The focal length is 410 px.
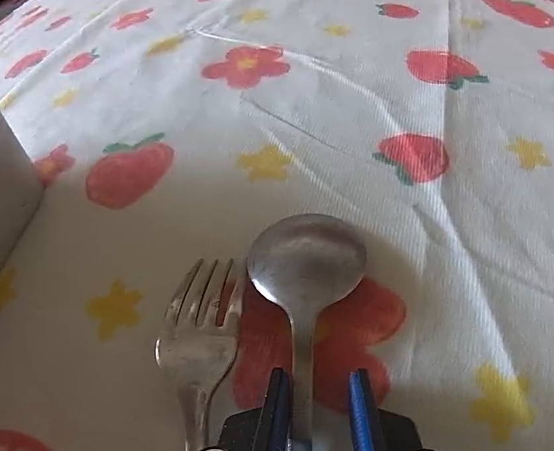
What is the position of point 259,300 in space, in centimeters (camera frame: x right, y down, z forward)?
(-0.7, 2.7, 14.4)

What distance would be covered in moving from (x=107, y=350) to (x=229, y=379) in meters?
0.050

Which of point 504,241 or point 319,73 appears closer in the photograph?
point 504,241

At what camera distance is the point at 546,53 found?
253mm

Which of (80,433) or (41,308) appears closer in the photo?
(80,433)

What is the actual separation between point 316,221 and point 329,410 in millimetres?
71

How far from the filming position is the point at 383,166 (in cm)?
18.0

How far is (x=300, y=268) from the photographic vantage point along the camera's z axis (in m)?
0.143

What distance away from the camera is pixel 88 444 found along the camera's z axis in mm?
117

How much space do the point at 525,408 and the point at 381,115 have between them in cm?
15.5

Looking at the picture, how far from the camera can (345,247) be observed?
14.7cm

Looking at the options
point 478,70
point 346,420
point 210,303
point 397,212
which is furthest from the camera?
point 478,70

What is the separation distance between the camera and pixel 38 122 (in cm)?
24.9

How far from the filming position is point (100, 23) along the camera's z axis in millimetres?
357

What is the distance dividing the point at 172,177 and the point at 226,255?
0.184 ft

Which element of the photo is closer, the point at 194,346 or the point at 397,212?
the point at 194,346

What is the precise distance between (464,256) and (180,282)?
0.364 feet

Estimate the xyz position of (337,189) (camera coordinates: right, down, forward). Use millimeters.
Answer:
(26, -16, 173)

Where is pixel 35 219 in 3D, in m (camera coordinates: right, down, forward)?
(-0.127, -0.008, 0.188)

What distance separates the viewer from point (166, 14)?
0.335 m

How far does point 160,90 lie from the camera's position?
0.798 ft

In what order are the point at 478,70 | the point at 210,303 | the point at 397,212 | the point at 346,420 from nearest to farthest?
the point at 346,420 < the point at 210,303 < the point at 397,212 < the point at 478,70

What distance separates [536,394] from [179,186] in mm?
171
